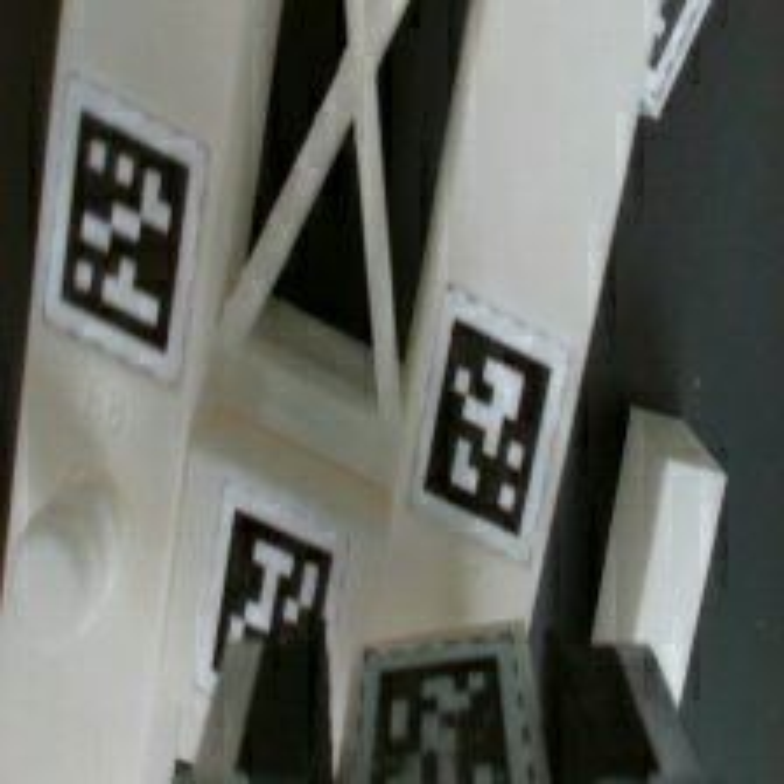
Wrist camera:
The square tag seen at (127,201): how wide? 33 mm
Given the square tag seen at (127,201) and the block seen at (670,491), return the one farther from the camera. the block
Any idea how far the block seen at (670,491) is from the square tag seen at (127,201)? 167 mm
